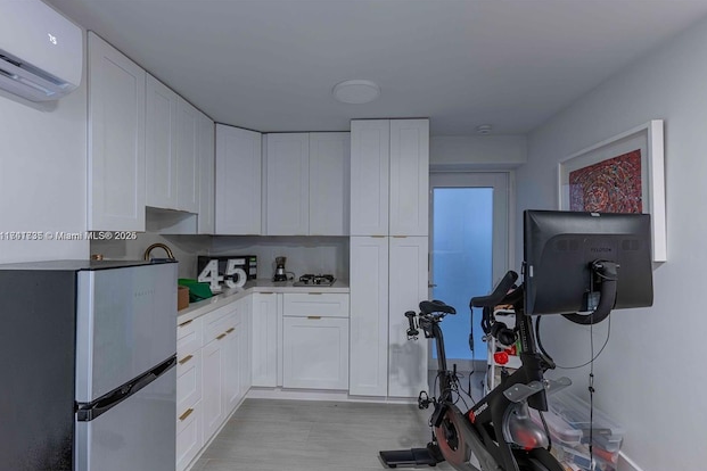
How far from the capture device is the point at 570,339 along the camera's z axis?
90.3 inches

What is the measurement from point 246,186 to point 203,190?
0.43 meters

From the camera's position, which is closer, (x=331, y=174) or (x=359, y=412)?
(x=359, y=412)

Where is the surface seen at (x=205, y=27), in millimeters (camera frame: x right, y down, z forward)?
(-702, -986, 1497)

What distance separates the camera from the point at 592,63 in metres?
1.78

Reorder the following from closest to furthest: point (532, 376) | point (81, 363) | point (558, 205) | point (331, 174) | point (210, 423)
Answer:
point (81, 363)
point (532, 376)
point (210, 423)
point (558, 205)
point (331, 174)

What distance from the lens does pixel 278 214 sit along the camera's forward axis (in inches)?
121

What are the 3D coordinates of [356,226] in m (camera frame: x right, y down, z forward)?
(0.03, -0.07, 2.69)

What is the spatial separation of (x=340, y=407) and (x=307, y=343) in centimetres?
60

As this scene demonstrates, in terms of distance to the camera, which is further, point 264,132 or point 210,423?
point 264,132

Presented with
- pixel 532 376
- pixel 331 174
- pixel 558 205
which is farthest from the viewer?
pixel 331 174

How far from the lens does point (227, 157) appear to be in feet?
9.40

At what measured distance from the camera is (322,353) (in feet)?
8.96

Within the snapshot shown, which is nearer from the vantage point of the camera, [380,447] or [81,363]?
[81,363]

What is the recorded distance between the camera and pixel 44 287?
1067 millimetres

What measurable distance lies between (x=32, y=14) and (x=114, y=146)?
62 cm

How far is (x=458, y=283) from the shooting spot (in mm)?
3269

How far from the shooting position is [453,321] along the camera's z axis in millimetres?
3241

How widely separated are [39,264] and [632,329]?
2.86 metres

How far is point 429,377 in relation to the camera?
3209 mm

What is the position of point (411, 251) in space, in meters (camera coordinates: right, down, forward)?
(0.49, 0.14, 2.65)

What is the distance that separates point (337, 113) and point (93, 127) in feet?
5.24

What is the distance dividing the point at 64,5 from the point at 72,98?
0.38 metres
